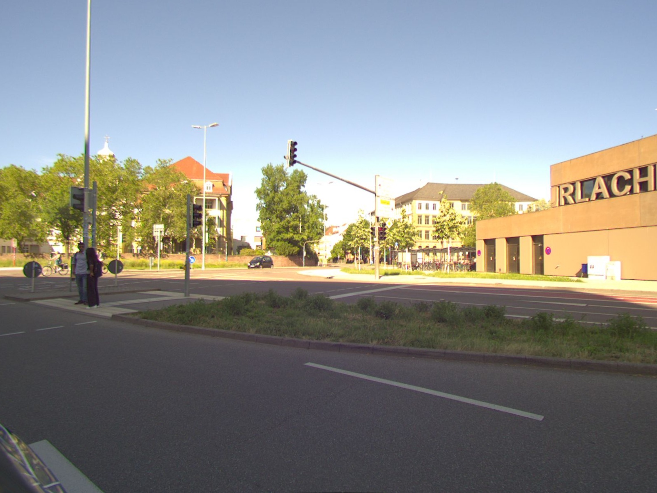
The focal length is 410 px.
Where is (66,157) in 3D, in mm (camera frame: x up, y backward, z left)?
(14798, -71828, 44767)

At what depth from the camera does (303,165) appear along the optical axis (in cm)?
1931

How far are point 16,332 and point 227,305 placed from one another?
4.50 meters

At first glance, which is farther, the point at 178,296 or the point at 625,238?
the point at 625,238

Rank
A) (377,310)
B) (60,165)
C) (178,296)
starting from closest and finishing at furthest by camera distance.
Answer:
(377,310)
(178,296)
(60,165)

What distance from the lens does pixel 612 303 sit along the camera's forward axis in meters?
11.6

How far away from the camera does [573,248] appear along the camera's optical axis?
1020 inches

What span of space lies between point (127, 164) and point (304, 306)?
249 feet

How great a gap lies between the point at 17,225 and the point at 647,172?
85293mm

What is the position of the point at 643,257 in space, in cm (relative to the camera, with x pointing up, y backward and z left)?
(-57, -2135, -1690)

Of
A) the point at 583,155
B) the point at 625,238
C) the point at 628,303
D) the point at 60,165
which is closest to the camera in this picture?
the point at 628,303

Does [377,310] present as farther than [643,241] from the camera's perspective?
No

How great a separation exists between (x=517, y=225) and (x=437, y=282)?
1342cm

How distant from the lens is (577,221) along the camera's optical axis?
25.7 meters

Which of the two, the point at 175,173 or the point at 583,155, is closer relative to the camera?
the point at 583,155

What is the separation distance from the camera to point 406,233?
35.6 meters

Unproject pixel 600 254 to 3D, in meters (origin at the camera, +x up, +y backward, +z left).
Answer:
(-0.45, -24.01, -16.33)

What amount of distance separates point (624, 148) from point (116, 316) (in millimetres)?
26031

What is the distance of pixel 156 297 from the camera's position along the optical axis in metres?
14.6

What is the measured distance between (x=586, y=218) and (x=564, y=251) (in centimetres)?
267

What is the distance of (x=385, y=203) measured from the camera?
25.0 m

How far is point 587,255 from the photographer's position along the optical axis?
2489cm

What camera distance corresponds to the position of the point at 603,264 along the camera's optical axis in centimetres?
2313
